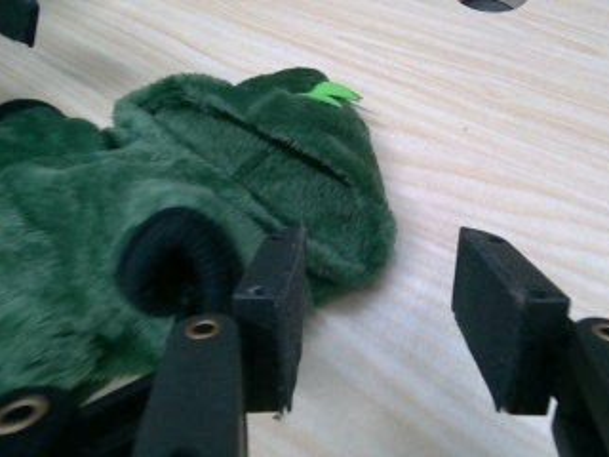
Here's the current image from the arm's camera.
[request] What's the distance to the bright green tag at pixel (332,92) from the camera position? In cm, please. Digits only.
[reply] 19.1
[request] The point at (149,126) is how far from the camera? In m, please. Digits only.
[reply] 0.190
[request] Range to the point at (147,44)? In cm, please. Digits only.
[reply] 27.7
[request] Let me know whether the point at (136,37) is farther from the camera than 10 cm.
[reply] yes
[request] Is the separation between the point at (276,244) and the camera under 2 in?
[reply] no
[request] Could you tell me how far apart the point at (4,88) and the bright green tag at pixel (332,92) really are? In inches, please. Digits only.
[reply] 8.3
